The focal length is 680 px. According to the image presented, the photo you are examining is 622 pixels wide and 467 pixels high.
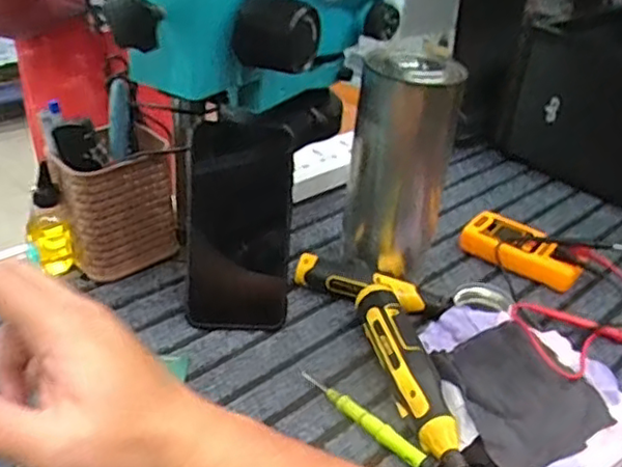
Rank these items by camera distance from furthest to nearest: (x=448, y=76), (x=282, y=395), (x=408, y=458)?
(x=448, y=76) → (x=282, y=395) → (x=408, y=458)

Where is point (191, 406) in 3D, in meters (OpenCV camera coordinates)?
(-0.063, 0.091, 0.359)

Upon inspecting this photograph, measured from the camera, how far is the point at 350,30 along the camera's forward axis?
1.912ft

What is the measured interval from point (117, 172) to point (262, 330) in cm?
17.4

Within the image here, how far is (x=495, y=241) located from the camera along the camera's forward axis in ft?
2.22

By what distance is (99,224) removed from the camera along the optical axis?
0.57m

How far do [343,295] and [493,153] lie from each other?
1.451ft

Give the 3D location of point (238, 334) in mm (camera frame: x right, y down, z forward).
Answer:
(-58, 82, 554)

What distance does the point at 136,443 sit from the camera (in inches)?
13.13

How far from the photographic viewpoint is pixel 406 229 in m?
0.61

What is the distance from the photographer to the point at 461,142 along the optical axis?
93.7 centimetres

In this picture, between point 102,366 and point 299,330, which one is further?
point 299,330

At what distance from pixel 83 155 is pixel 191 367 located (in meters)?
0.19

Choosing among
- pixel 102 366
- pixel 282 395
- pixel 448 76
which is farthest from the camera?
pixel 448 76

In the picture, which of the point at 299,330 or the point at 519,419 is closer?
the point at 519,419

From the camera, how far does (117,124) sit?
60.2 cm

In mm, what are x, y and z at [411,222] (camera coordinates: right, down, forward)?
(91, -10, 611)

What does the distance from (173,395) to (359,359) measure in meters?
0.22

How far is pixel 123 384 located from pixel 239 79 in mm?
232

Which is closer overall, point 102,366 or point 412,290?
point 102,366

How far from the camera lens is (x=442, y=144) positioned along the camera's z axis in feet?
1.91

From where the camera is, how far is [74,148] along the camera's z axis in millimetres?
557

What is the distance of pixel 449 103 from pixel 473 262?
0.19m
